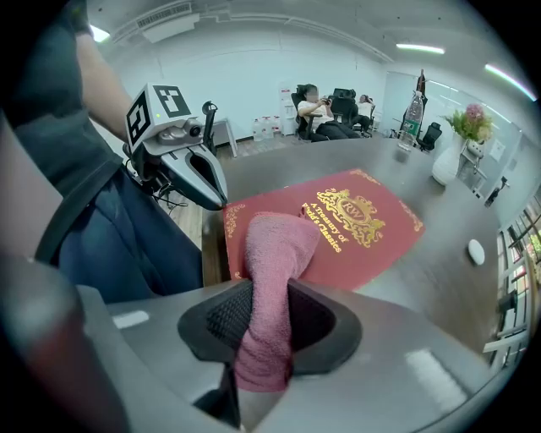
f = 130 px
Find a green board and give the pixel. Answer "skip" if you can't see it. skip
Which object lies further away from the lens, the book at x=363, y=221 or the surface at x=249, y=131? Answer in a sentence. Answer "skip" if you can't see it. The surface at x=249, y=131 is deeper.
Point to the cloth. Answer "skip" if you can't see it. x=269, y=278
